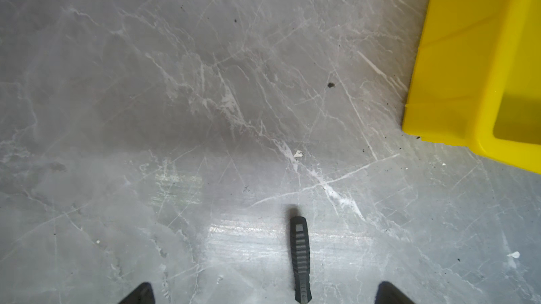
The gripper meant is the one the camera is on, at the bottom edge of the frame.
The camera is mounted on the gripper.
the screwdriver at pixel 301,258 ahead of fingertips along the gripper's axis:
74 millimetres
lateral correction for the screwdriver at pixel 301,258:
Right
